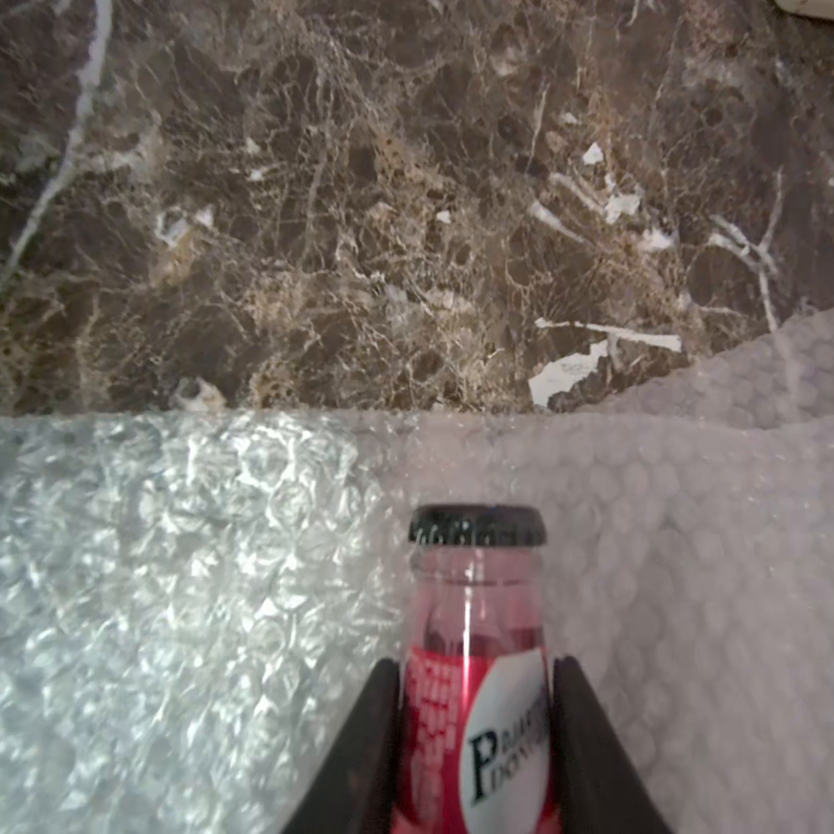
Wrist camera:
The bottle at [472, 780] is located 2.2 cm from the end effector's fingertips.
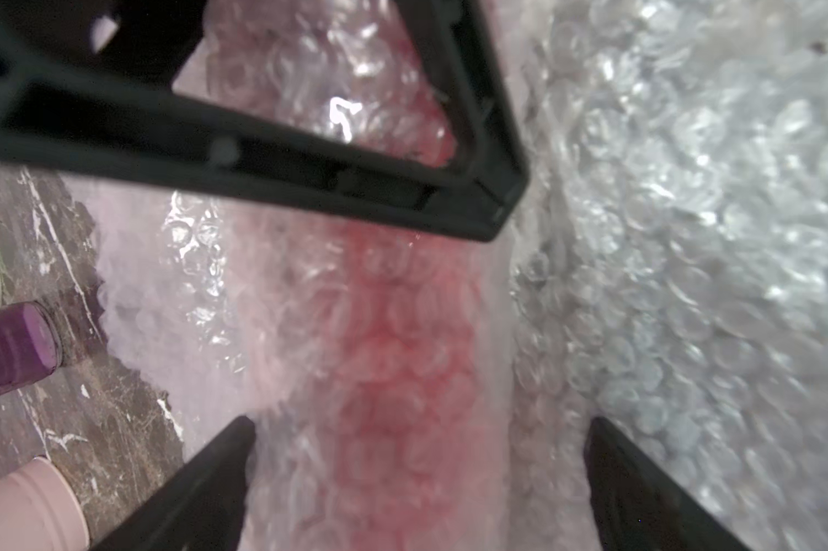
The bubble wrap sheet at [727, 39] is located 11.4 cm from the end effector's fingertips.
